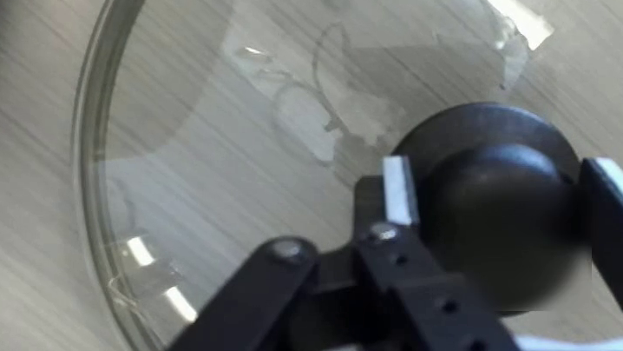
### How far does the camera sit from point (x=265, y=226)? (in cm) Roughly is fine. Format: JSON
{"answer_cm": 22}

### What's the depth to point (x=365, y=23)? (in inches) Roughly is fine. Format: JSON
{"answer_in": 8}

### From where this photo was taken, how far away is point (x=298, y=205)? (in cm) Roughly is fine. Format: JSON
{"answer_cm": 22}

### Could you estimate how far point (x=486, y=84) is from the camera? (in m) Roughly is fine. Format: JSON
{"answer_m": 0.21}

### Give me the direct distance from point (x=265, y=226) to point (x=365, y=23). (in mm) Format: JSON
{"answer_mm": 77}

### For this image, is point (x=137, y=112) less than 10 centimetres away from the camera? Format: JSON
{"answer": false}

